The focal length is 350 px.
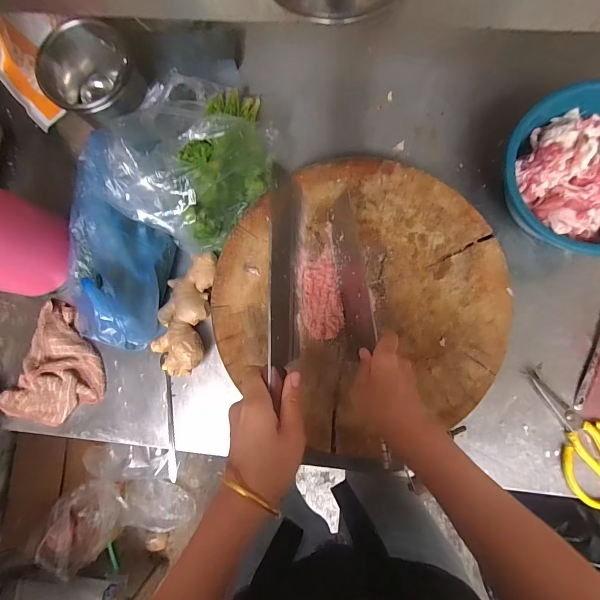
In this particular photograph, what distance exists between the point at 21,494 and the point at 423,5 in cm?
153.8

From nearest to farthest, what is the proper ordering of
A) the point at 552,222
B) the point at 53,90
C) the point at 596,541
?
the point at 552,222 < the point at 53,90 < the point at 596,541

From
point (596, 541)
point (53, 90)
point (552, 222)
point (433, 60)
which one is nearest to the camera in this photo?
point (552, 222)

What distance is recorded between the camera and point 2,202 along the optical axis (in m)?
0.480

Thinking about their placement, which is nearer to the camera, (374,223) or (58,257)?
(374,223)

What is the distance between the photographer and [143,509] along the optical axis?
1.152 meters

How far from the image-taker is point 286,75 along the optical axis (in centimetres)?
60.3

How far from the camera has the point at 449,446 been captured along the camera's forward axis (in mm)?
323

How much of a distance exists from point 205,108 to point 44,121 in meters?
0.257

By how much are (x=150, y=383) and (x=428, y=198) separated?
1.624 feet

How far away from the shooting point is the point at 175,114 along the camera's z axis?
1.782 ft

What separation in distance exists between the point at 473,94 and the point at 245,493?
0.699m

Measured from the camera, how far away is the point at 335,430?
1.532ft

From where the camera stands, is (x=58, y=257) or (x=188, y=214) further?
(x=58, y=257)

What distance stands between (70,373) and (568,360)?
2.434 ft

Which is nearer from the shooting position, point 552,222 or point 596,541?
point 552,222

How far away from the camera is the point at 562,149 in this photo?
460mm

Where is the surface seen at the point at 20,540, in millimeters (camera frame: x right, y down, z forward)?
(-841, 723, 1053)

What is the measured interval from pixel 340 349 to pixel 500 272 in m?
0.243

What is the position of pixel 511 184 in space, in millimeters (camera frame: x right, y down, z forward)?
(281, -153, 466)

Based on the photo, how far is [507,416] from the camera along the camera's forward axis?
0.512 metres

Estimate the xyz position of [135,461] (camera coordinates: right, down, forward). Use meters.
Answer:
(-0.480, 0.470, 1.020)

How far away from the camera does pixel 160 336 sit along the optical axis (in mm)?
526
